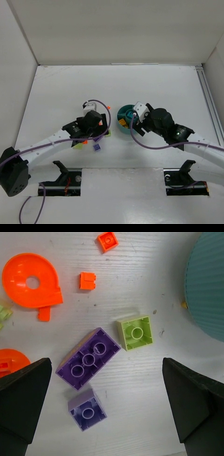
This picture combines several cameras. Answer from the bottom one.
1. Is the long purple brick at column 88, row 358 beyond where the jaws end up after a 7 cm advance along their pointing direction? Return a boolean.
False
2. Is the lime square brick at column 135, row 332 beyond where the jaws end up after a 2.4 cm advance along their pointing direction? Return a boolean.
True
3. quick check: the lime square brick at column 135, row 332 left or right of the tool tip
Right
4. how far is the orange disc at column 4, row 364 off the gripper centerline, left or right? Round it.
Left: 10 cm
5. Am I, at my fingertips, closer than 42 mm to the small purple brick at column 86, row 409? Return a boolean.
False
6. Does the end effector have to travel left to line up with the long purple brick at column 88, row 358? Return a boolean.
True
